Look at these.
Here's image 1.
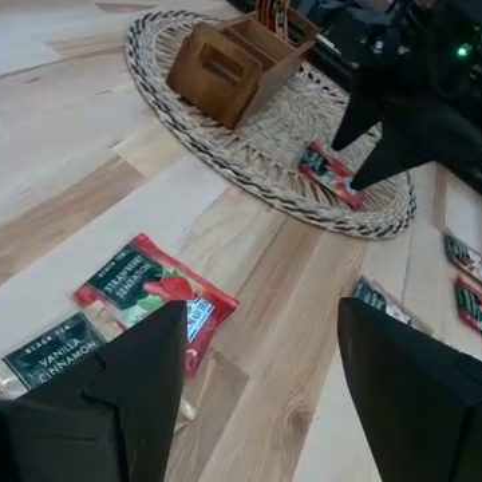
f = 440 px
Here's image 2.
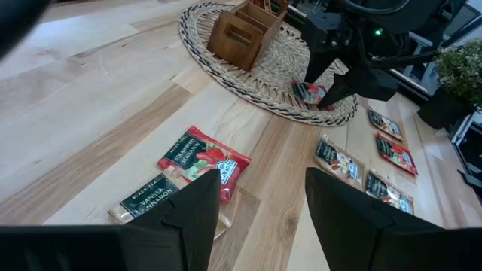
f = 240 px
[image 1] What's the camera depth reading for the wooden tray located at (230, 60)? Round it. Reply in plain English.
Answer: That's 37 cm.
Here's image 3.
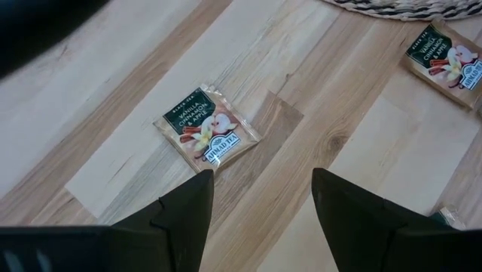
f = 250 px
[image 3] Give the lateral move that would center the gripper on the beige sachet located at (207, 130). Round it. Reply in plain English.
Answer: Roughly 4 cm left.
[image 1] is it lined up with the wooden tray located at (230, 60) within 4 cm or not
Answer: no
